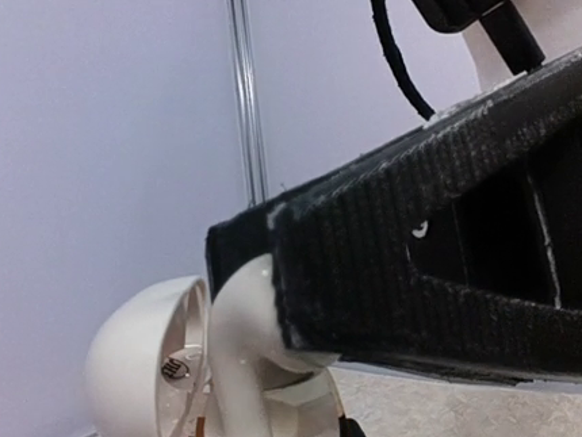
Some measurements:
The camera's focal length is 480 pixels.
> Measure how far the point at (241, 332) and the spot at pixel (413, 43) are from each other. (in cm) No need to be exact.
78
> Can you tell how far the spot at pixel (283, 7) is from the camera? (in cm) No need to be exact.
88
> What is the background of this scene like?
There is a plain pale wall with a metallic strip running up it.
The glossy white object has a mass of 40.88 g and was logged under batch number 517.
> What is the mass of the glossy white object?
40.88 g
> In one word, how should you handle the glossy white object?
Gently
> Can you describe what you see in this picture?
A black, ridged gripper finger reaches in from the right against a glossy white object with smooth curved parts, with a plain pale wall behind and a light mottled surface below.
